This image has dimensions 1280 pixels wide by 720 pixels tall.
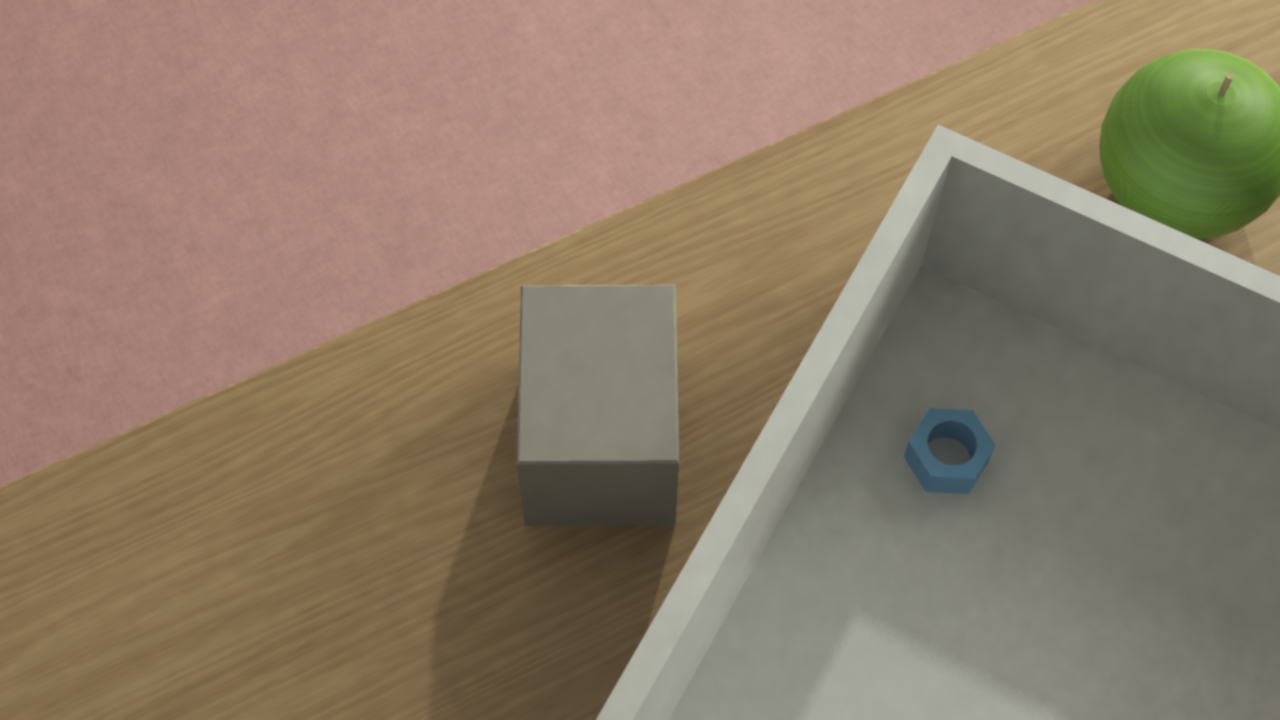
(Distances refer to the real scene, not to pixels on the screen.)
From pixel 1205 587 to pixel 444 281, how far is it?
120.3cm

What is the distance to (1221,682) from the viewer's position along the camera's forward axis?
61.1 centimetres

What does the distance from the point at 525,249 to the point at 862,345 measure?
1.17 metres

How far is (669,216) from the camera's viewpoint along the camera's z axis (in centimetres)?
69.5

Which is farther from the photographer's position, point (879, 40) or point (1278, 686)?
point (879, 40)

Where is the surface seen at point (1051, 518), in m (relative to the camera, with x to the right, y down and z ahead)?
(0.140, 0.054, 0.637)

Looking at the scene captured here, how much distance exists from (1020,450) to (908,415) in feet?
0.13

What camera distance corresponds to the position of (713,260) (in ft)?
2.25

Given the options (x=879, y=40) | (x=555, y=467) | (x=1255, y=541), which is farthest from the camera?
(x=879, y=40)

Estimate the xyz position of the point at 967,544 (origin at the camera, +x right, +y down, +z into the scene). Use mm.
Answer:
(111, 62, 633)

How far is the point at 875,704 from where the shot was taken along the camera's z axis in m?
0.61

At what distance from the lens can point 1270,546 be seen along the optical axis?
633 millimetres

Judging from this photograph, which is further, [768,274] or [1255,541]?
[768,274]

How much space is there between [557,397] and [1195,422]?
0.23 m

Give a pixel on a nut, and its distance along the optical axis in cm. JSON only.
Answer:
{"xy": [959, 431], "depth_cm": 64.4}

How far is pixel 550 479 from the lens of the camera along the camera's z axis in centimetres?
60.2

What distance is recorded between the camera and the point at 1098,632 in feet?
2.03

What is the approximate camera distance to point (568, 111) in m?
1.85
